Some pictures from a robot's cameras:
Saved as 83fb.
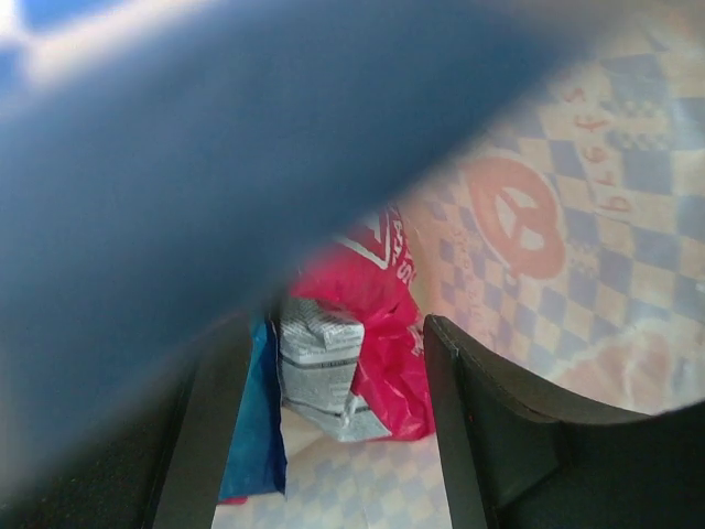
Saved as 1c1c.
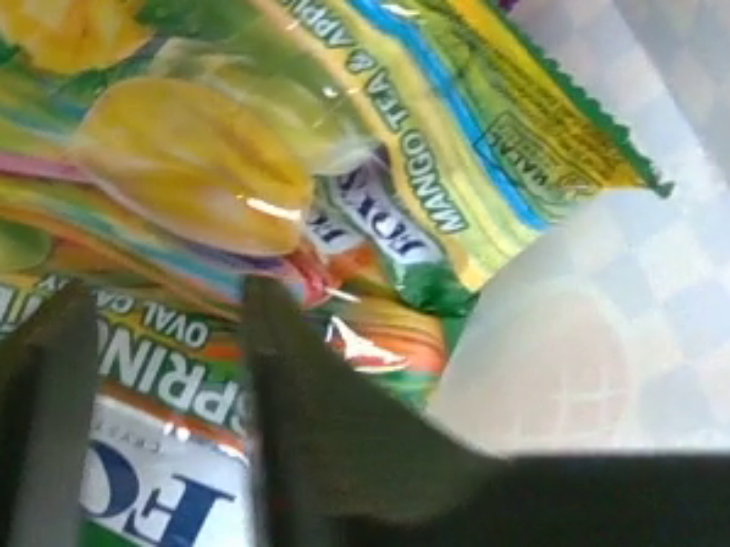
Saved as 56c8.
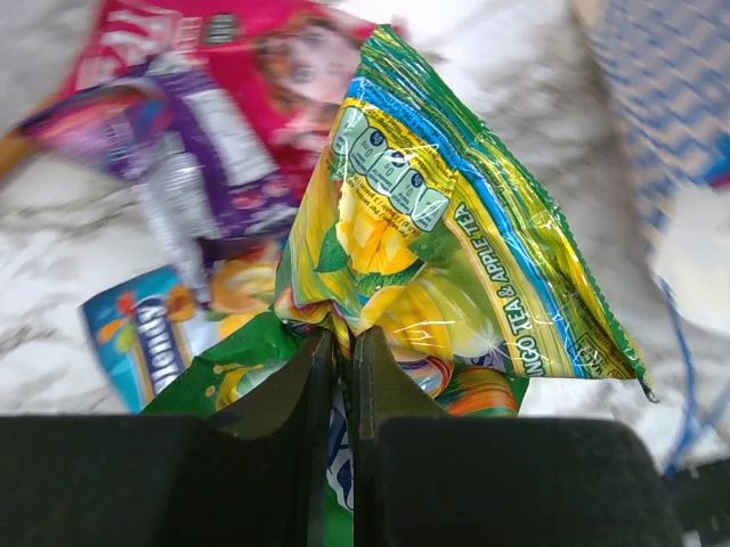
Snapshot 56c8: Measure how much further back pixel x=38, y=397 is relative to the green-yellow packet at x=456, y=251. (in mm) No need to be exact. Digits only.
211
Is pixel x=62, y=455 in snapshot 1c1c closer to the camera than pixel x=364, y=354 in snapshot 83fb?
Yep
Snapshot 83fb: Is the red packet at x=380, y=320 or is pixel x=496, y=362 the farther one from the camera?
red packet at x=380, y=320
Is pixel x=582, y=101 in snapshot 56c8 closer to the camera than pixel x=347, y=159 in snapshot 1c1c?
Nope
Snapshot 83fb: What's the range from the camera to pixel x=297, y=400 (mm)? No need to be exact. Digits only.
217
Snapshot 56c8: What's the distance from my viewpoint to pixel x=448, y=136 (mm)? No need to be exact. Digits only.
126
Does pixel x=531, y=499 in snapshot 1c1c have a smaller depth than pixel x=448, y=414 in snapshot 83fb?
Yep
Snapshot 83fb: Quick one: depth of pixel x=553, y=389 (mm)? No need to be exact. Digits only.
82
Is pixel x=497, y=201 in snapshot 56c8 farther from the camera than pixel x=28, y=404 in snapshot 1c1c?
Yep
